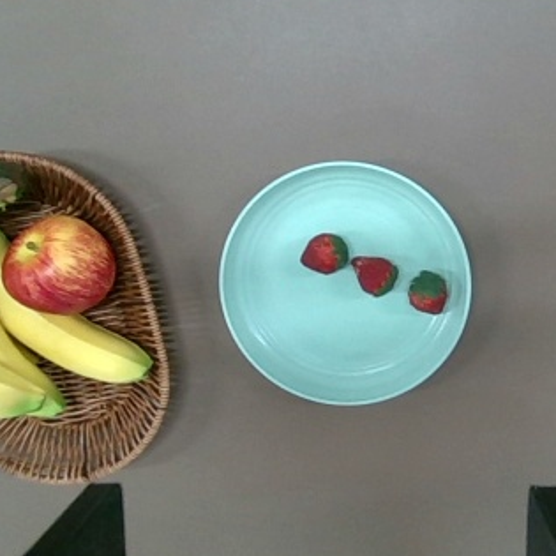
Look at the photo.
### Would pulling the strawberry near x=323, y=253 toward the apple mean dragging it to the right in the image?
no

### Would a photo of the mint-green plate near x=336, y=345 taken from the same distance as one of the apple show it larger?
yes

### To pass between the strawberry near x=323, y=253 and the apple without going around either, which side of the strawberry near x=323, y=253 should the fingers skim past, right or left?
left

